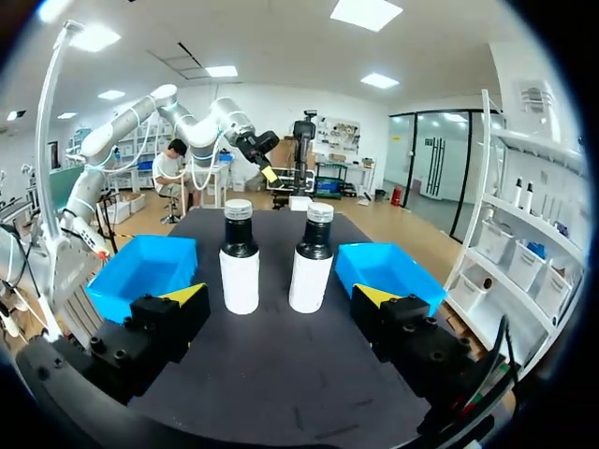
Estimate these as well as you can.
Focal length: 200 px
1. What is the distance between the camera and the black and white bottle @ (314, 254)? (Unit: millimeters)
292
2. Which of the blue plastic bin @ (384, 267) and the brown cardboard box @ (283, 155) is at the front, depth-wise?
blue plastic bin
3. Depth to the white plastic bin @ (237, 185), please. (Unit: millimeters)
4185
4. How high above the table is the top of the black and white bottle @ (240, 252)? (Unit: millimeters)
195
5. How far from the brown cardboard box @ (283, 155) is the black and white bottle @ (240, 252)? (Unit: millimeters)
3989
